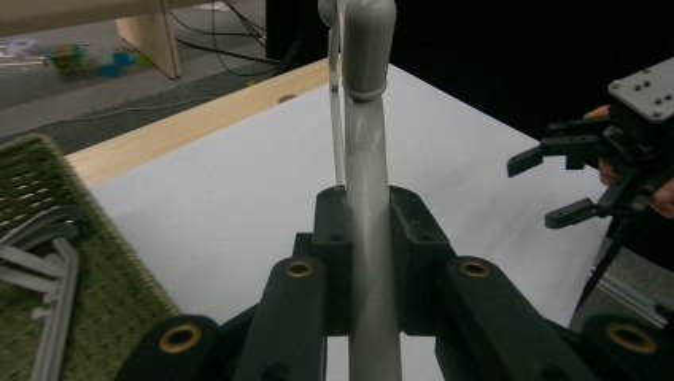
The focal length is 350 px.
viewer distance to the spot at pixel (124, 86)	158.3 centimeters.
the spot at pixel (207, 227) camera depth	39.2 centimeters.
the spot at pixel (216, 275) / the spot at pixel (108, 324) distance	9.9 centimeters.
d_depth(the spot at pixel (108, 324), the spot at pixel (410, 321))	22.1 centimeters.
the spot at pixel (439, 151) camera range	54.7 centimeters.
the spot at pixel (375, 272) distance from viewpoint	8.8 centimeters.
